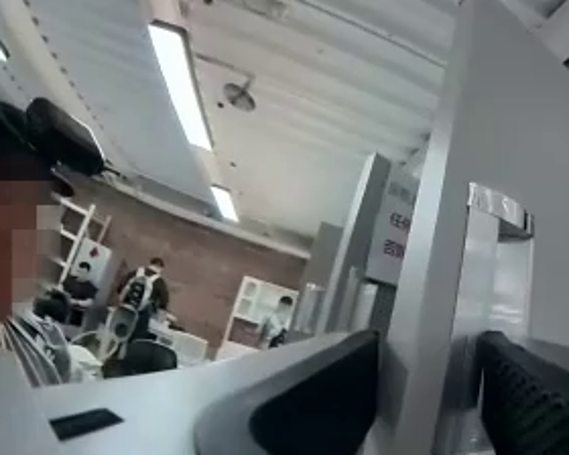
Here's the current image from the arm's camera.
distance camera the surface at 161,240 About 5.68 m
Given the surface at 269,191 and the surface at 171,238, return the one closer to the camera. The surface at 269,191
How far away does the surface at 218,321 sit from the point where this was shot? About 5.44 m
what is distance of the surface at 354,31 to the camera About 1.34 m
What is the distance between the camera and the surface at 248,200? About 4.70 m
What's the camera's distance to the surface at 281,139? About 2.73 m
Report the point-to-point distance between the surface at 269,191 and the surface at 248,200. About 0.65 m
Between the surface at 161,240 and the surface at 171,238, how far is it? About 0.18 m
